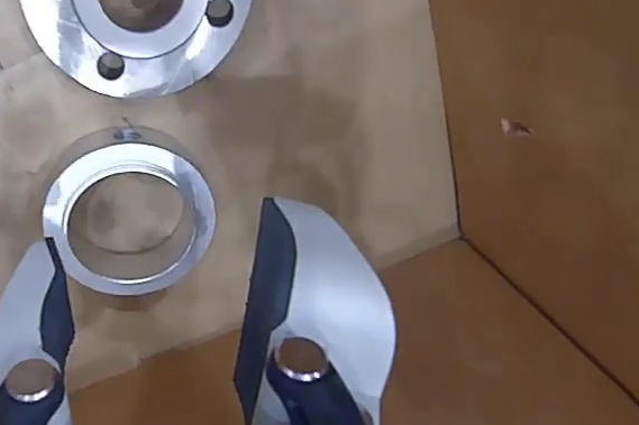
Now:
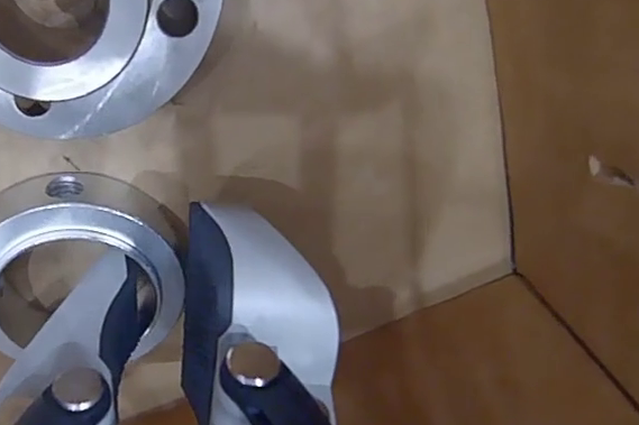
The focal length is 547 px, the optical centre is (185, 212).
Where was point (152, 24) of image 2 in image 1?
[204, 16]
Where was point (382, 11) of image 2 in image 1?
[357, 20]
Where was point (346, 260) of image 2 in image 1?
hidden
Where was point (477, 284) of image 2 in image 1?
[428, 243]
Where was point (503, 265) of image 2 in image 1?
[452, 230]
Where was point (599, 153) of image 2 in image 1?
[504, 117]
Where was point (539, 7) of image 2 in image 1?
[463, 17]
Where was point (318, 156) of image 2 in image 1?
[308, 127]
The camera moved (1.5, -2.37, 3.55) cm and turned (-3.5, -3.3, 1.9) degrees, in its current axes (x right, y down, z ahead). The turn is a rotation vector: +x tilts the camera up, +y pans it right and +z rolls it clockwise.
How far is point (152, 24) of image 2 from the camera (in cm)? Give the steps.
In image 1: (204, 16)
Lens distortion: small
With the camera's turn undone = (204, 16) rotated by (3.5, 3.3, -1.9) degrees = (229, -24)
Shift in x = 229 − 152 = 77 px
Pixels from centre = 229 − 185 = 44 px
Depth = (focal length × move right − pixels from centre × move ahead) / shift = (547 × 1.5 − 44 × 3.55) / 77 = (820.5 − 156.2) / 77 = 664.3 / 77 = 8.6 cm
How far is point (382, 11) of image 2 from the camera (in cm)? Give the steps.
In image 1: (357, 20)
Lens distortion: small
With the camera's turn undone = (357, 20) rotated by (3.5, 3.3, -1.9) degrees = (390, -29)
Shift in y = -29 − 11 = -40 px
Pixels from centre = -29 − 212 = -241 px
Depth = (focal length × move down − pixels from centre × move ahead) / shift = (547 × (-2.37) − (-241) × 3.55) / (-40) = (-1296.39 − (-855.55)) / (-40) = -440.84 / (-40) = 11.0 cm
